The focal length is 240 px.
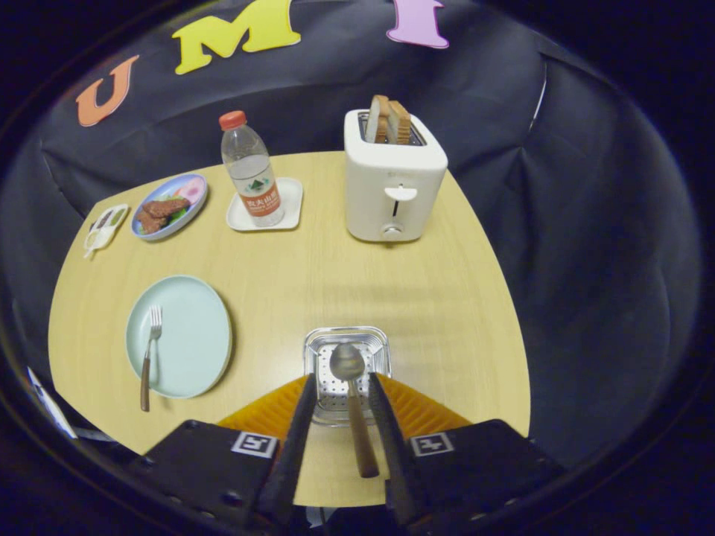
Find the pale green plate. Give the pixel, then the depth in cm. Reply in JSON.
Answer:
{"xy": [179, 335], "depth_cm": 26.4}

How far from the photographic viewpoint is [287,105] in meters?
0.452

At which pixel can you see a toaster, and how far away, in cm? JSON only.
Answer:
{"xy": [392, 179], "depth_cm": 24.5}

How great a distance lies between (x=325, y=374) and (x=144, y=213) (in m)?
0.541

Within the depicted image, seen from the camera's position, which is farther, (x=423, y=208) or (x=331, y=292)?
(x=331, y=292)

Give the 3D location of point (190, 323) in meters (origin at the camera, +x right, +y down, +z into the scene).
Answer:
(-0.240, 0.091, 0.276)

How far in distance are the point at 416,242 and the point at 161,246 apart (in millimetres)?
482

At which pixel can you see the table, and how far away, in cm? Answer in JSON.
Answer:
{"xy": [307, 275], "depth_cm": 34.0}

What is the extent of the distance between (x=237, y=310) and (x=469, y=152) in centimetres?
74.1

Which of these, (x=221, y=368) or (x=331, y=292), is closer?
(x=221, y=368)

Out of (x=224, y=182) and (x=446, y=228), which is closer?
(x=446, y=228)

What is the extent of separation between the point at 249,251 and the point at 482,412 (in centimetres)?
44.5

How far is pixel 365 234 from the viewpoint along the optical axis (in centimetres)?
35.2

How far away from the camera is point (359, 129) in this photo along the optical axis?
10.98 inches

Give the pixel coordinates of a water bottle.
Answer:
[249, 170]

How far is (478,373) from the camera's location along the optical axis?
0.866 feet

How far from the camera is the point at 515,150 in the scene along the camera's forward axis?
531 millimetres

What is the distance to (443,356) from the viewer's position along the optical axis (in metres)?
0.280

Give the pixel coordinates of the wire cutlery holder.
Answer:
[328, 391]

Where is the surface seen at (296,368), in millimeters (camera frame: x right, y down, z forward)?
(-73, 140, 263)

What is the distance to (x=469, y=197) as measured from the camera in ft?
2.334

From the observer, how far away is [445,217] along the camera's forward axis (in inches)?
16.27
